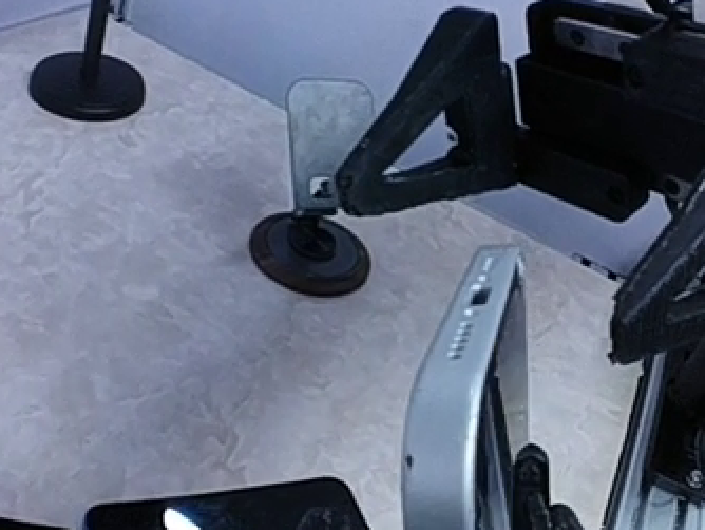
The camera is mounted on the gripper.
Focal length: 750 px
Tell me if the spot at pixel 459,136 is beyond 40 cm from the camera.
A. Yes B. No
B. No
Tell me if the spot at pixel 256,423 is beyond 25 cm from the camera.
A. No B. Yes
B. Yes
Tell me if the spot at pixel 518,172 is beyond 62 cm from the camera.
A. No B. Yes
A. No
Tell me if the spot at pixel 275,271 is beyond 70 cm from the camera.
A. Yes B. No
B. No
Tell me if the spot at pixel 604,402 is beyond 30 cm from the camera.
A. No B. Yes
B. Yes
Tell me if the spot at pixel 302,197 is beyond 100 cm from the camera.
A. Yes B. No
B. No
